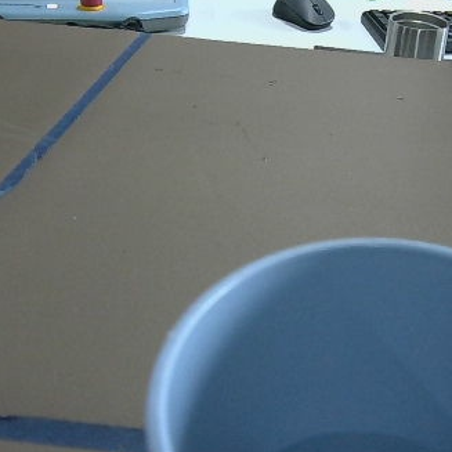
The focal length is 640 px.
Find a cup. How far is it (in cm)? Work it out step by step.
Position in the image: (413, 33)
Endpoints: (386, 31), (445, 37)
Size in pixels = √((445 − 386)² + (37 − 31)²) = 59 px
True size ≈ 5.5 cm
Depth = focal length × true size ÷ size in pixels = 640 × 5.5 ÷ 59 = 59.7 cm
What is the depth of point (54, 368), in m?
0.248
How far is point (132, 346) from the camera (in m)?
0.261
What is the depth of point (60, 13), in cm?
80.9
